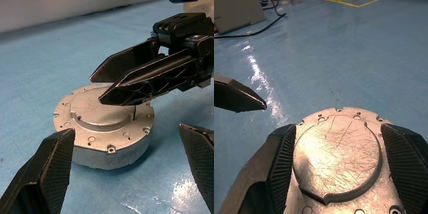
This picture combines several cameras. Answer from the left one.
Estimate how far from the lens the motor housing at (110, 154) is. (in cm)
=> Approximately 13.0 cm
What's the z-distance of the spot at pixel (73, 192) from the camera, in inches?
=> Approximately 5.6 in
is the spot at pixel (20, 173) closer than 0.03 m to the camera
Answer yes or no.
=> No
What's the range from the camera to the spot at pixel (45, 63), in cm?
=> Approximately 32.7 cm
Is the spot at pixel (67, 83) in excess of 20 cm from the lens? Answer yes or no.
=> Yes
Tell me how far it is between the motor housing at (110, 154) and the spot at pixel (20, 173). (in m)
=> Approximately 0.074 m
